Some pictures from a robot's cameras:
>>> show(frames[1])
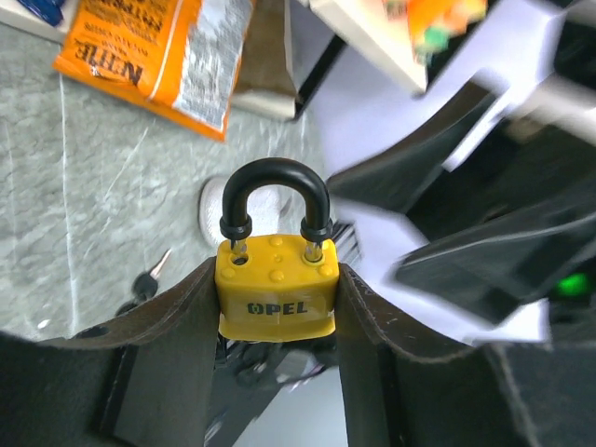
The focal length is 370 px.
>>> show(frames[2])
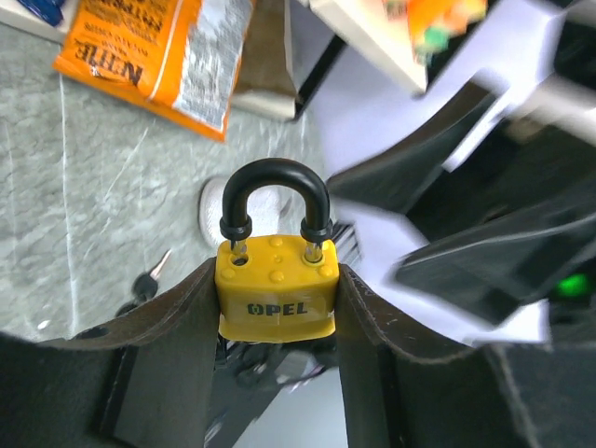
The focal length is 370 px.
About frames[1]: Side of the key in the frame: left.
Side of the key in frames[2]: left.
